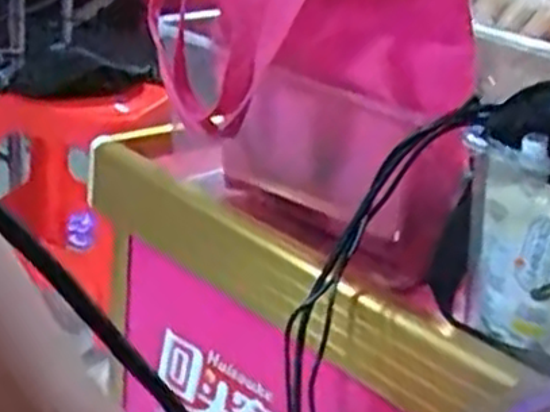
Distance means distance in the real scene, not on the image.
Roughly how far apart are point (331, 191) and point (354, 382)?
145 mm

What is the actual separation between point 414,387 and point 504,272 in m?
0.097

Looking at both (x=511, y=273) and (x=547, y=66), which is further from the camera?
(x=547, y=66)

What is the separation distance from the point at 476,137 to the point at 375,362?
0.555 feet

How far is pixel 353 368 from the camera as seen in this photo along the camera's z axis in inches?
24.78

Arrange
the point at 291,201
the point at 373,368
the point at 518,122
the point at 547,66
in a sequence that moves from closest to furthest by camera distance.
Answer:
the point at 518,122 < the point at 373,368 < the point at 291,201 < the point at 547,66

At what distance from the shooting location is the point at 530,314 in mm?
552

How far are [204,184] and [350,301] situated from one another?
8.22 inches

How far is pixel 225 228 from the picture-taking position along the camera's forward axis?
0.715 meters

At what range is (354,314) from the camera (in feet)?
2.021

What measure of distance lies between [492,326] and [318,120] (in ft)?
0.658

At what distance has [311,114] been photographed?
26.57 inches

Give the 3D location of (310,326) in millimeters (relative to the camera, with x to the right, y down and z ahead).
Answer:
(25, 86, 638)

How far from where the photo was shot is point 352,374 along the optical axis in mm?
633

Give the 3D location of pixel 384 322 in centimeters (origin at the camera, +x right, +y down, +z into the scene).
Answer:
(7.4, 7.8, 60.0)

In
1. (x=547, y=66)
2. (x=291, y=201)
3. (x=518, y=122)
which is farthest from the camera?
(x=547, y=66)

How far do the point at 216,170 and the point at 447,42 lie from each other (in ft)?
0.827

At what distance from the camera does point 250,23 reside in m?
0.602

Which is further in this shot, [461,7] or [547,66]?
[547,66]

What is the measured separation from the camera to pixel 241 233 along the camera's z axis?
0.701 m

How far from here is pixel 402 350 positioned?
1.928ft

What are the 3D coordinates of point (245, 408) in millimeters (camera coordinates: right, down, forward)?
(-25, 172, 757)

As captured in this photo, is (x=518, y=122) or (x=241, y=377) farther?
(x=241, y=377)
